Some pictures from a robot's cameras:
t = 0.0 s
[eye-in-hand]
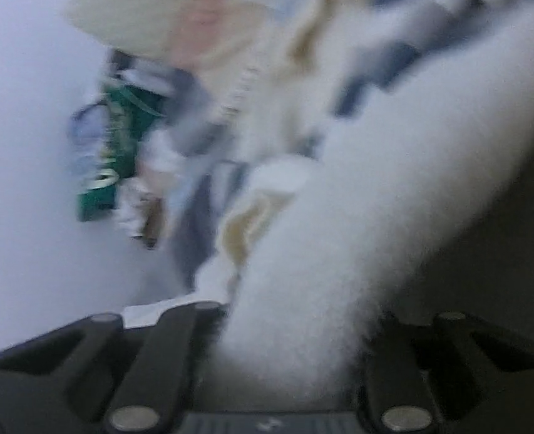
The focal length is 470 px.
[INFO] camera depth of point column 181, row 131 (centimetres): 101
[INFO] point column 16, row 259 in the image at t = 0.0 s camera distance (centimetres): 139
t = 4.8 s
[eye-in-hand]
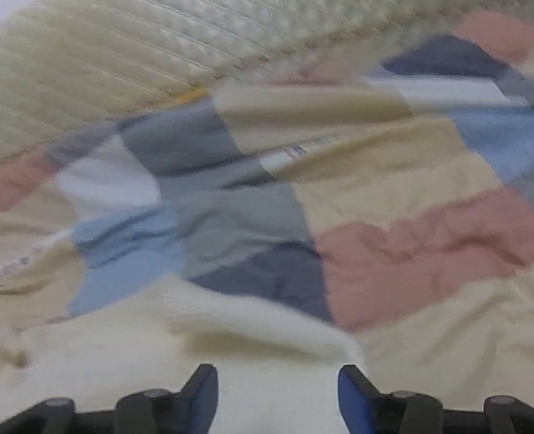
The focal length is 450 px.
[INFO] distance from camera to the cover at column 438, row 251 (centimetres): 38
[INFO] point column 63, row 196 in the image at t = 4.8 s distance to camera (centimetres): 75
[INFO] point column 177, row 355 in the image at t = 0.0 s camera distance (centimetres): 8
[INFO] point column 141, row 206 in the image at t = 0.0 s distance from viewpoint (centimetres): 145
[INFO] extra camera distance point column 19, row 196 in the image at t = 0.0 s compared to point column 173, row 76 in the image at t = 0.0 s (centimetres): 42
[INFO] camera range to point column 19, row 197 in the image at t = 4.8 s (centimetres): 78
